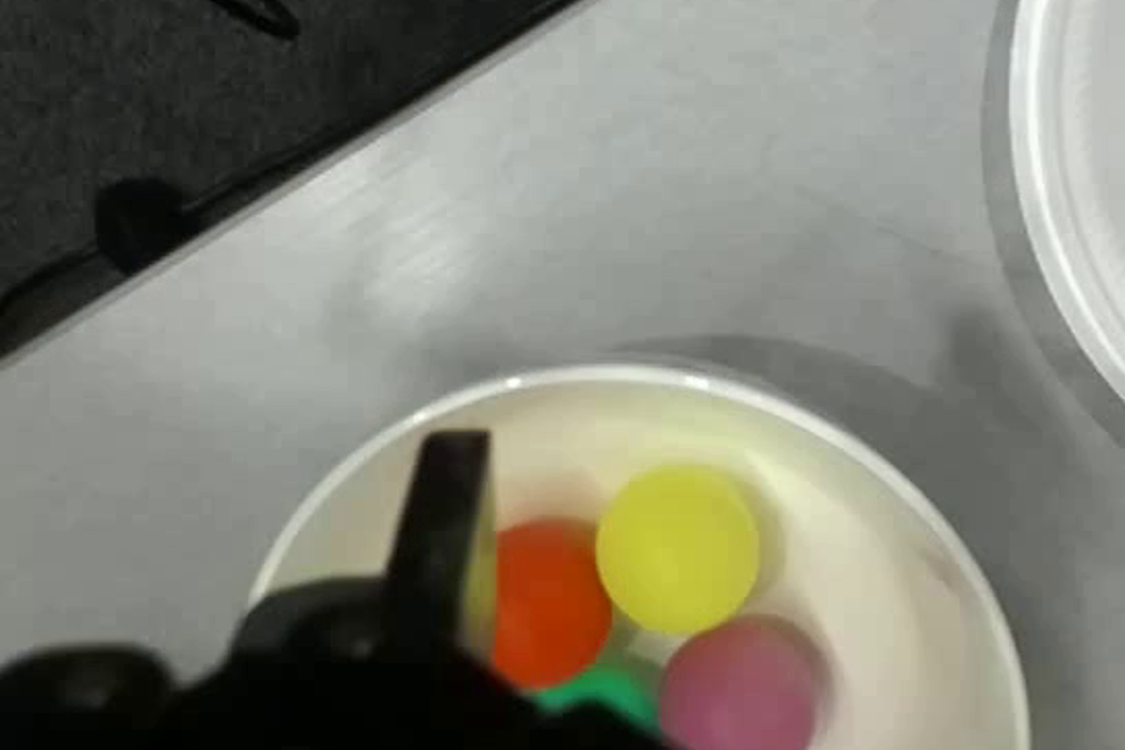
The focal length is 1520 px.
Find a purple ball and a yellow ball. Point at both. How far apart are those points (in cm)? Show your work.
Purple ball: at (747, 672), depth ≈ 36.8 cm
Yellow ball: at (673, 534), depth ≈ 35.8 cm
Gap in the image plane ≈ 4.0 cm
Depth gap = 36.8 - 35.8 = 1.0 cm
Total distance = sqrt(gap in the image plane^2 + depth gap^2) = sqrt(4.0^2 + 1.0^2) = 4.1 cm
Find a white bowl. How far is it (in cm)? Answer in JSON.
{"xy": [875, 585], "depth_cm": 37.3}
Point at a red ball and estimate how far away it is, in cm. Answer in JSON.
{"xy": [555, 610], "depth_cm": 36.7}
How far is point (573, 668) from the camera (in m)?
0.370
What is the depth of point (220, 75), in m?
1.175
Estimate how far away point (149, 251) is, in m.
1.116
